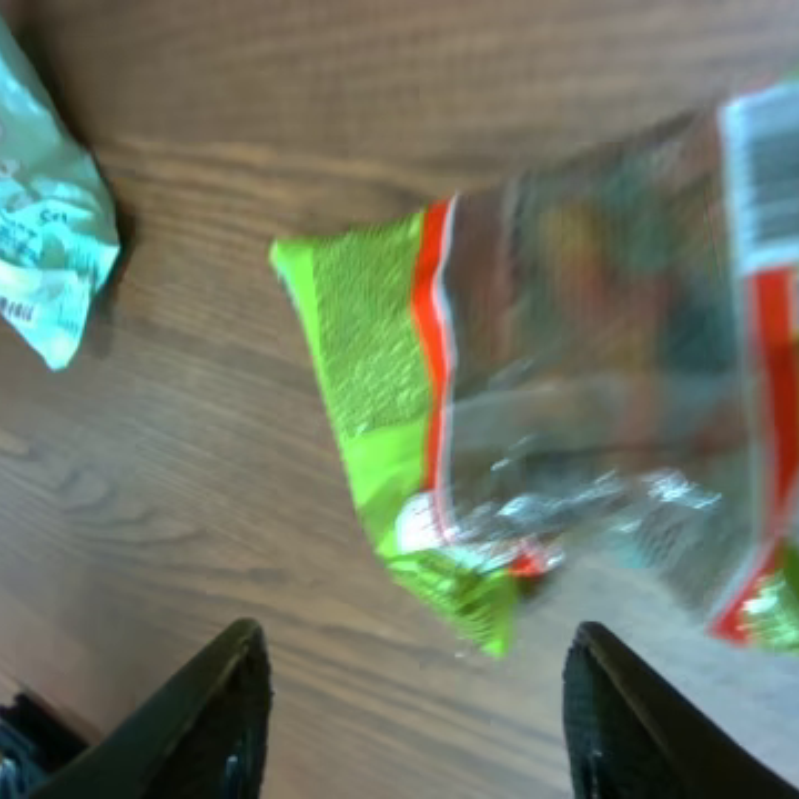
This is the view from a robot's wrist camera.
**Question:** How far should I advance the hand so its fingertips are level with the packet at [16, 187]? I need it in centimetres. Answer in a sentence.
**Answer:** Ignoring sideways offset, the packet at [16, 187] is ahead of the fingertips along the tool axis by 19.7 cm.

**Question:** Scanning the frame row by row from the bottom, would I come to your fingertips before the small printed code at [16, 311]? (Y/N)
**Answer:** Y.

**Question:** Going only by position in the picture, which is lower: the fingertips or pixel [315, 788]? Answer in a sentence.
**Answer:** In the picture, pixel [315, 788] appears lower than the fingertips.

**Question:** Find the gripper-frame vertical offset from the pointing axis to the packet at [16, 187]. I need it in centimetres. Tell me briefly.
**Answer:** It's 3.2 cm up.

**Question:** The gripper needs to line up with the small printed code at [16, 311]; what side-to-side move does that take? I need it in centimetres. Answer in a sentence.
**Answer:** The TCP must translate sideways to align with the small printed code at [16, 311], by 15.9 cm left.

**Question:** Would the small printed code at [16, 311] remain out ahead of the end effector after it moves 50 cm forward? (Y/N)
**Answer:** N

